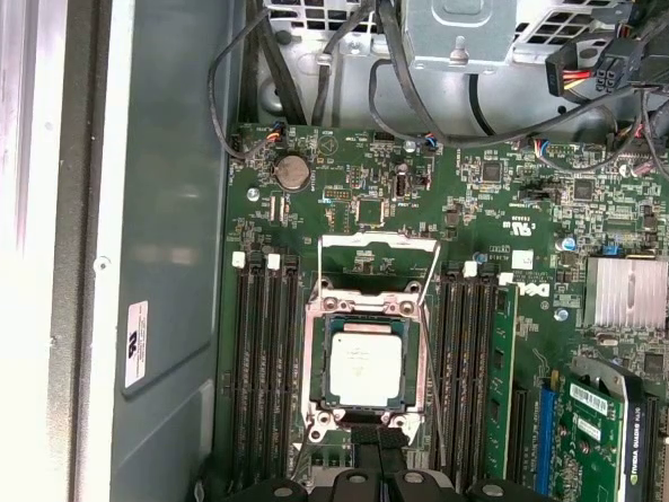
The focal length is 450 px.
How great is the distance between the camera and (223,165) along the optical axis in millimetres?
270

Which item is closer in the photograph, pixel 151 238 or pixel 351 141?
pixel 151 238

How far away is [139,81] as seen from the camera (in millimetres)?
157

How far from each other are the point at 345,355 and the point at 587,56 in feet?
0.817

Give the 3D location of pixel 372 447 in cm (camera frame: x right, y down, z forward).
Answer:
(1.2, 6.0, 13.4)

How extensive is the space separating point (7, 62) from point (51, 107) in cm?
4.1

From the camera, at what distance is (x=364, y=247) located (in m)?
0.275

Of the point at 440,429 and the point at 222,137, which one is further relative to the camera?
the point at 440,429

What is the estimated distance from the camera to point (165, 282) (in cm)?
19.4

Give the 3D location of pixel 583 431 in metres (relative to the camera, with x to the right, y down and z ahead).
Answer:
(0.132, 0.095, 0.229)

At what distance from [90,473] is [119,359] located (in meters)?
0.038

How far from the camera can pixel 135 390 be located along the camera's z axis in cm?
16.9

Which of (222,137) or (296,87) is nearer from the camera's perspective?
(222,137)

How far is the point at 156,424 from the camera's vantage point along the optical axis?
190mm

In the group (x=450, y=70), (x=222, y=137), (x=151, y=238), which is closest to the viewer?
(x=151, y=238)

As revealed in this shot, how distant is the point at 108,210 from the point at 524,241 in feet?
0.768

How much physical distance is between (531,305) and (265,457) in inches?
7.49

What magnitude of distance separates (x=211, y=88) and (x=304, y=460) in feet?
0.734

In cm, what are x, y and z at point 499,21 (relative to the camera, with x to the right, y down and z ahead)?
(7.2, -10.0, 19.4)

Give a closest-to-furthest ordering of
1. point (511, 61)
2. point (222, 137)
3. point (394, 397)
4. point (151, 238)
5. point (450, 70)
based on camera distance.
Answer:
point (151, 238) → point (450, 70) → point (222, 137) → point (394, 397) → point (511, 61)

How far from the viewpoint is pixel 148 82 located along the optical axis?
0.165 m

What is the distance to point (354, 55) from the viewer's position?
0.952ft

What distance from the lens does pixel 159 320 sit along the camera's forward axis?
18.8 cm
